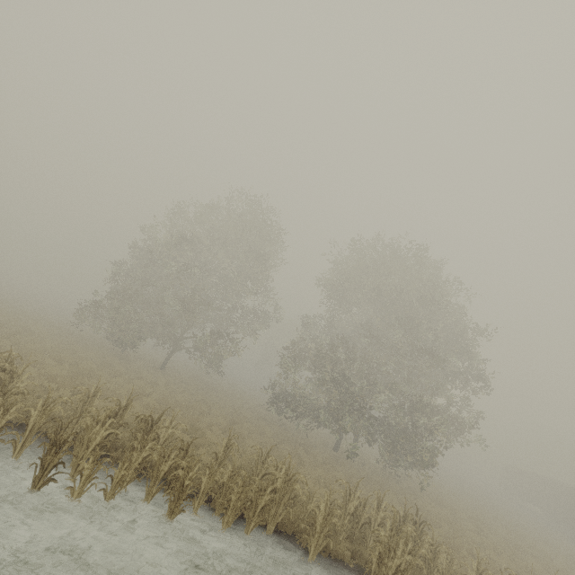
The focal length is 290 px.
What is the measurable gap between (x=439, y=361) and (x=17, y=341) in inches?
928

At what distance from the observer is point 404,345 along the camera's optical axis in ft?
68.8

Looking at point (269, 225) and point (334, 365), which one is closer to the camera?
point (334, 365)

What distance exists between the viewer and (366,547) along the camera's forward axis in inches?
367

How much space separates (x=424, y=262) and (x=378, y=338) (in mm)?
7348

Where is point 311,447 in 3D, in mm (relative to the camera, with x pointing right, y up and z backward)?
(1656, -11156, -20000)

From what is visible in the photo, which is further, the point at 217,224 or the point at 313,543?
the point at 217,224

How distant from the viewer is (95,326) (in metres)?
23.8

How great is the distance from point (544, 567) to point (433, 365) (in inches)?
440

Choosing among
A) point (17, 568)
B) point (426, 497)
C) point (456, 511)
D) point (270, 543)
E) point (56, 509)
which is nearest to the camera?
point (17, 568)

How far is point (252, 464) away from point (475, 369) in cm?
1646

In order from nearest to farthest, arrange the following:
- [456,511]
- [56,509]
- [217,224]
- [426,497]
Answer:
[56,509] → [456,511] → [426,497] → [217,224]

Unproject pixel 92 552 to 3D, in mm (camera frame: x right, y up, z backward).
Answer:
(-3729, -5090, -5512)

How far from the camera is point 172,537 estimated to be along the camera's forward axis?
6.71m

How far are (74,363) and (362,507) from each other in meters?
16.1

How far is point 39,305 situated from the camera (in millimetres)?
34625

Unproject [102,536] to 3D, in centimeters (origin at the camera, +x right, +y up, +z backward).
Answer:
(-383, -517, -596)

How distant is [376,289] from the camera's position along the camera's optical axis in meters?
21.2

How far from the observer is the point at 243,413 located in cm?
2266

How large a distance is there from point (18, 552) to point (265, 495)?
5.18 metres

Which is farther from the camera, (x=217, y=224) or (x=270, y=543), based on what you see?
(x=217, y=224)

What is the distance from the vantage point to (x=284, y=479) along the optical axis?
9.09 metres
